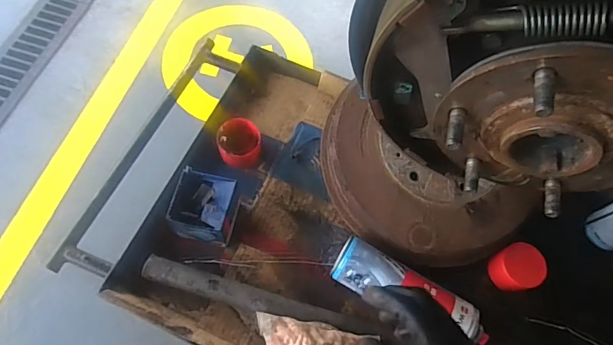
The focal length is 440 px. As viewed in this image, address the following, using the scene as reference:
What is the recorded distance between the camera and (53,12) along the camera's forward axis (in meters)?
2.05

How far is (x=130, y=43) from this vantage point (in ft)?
6.47

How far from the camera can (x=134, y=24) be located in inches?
80.97

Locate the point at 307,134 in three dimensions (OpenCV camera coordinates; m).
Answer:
(0.002, -0.064, 0.726)

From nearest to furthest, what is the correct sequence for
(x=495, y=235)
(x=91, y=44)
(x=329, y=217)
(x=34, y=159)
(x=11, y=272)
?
1. (x=495, y=235)
2. (x=329, y=217)
3. (x=11, y=272)
4. (x=34, y=159)
5. (x=91, y=44)

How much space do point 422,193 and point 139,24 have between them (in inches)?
73.21

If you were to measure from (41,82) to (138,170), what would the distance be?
1.44 meters

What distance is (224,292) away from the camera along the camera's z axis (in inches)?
23.34

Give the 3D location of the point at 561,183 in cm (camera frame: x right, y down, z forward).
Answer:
(22.2, 0.9, 37.7)

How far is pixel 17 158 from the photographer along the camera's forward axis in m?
1.66

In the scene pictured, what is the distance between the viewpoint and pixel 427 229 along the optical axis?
0.59m

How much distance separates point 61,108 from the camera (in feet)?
5.91

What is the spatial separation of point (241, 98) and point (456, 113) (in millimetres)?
497

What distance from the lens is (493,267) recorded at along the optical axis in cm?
64.9

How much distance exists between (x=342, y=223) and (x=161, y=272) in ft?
0.88

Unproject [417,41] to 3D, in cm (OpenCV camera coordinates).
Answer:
(8.7, -10.2, 33.7)

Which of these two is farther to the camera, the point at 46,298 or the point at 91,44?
the point at 91,44

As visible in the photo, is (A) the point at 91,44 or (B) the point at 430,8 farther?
(A) the point at 91,44

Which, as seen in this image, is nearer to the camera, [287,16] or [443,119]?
[443,119]

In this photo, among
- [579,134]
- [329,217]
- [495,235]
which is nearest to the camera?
[579,134]

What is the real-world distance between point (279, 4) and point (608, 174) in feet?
6.78

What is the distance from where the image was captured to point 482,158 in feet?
1.24

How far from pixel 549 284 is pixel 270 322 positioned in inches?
15.84
